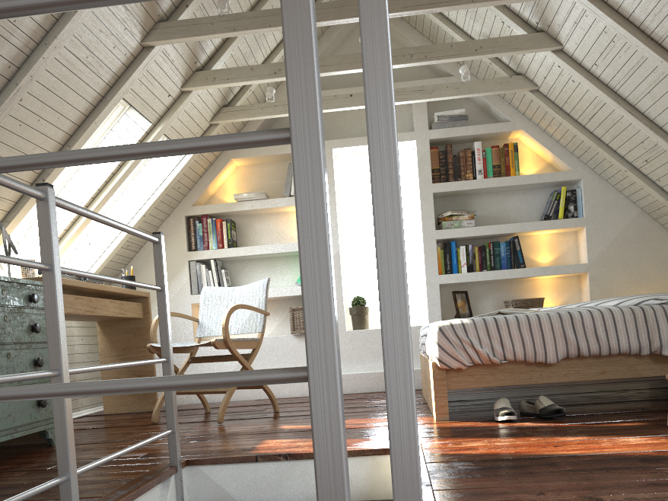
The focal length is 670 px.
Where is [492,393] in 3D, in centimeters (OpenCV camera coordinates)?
(97, 87, 402)

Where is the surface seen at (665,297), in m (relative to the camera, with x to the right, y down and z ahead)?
(1.46, 0.21, 2.96)

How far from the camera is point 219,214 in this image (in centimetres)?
509

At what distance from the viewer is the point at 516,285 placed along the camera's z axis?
497 centimetres

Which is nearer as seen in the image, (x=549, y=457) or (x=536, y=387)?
(x=549, y=457)

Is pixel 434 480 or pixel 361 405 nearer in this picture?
pixel 434 480

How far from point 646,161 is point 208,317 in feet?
9.19

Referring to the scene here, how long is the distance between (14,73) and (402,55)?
2.00 metres

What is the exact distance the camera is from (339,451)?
66 cm

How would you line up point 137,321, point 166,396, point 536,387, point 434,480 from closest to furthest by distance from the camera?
1. point 434,480
2. point 166,396
3. point 536,387
4. point 137,321

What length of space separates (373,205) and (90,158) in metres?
0.31

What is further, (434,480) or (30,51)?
(30,51)

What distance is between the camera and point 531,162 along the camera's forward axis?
5.07 metres

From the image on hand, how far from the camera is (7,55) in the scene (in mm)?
2710

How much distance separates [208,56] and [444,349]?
7.22 ft

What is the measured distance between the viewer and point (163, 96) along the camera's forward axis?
3865 millimetres

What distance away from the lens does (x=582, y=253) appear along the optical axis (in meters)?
4.87

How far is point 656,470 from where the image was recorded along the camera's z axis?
1.70 metres

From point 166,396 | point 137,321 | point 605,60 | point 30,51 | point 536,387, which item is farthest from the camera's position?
point 137,321

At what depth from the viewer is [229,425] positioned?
11.0 ft

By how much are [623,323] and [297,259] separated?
274 cm

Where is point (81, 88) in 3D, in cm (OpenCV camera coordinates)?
(-116, -73, 322)

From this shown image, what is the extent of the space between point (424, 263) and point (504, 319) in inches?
76.8
